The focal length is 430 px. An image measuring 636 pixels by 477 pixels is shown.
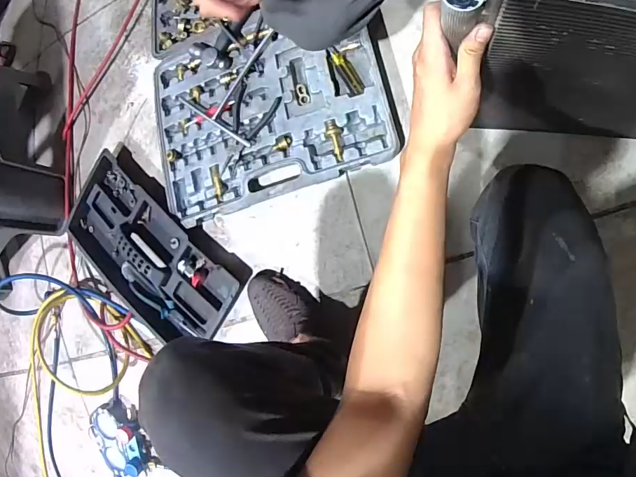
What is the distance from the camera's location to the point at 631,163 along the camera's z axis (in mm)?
615

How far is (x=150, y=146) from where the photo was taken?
86.3cm

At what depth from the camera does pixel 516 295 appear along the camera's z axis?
1.393ft

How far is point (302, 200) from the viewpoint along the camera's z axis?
30.28 inches

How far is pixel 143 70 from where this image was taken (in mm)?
882

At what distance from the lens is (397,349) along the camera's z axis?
34.9 centimetres

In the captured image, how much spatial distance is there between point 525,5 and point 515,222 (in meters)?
0.261

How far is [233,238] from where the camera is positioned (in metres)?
0.808

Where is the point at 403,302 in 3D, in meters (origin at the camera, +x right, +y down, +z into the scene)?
(0.071, 0.054, 0.357)

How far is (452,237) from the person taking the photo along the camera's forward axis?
2.311 ft

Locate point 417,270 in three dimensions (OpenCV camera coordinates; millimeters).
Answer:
(84, 27, 359)

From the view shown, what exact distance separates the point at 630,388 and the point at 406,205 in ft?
2.108

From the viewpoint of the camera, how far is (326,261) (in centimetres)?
75.9

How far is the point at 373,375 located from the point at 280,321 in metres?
0.383

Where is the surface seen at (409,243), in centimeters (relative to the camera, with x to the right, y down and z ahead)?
(7.8, 0.4, 36.2)
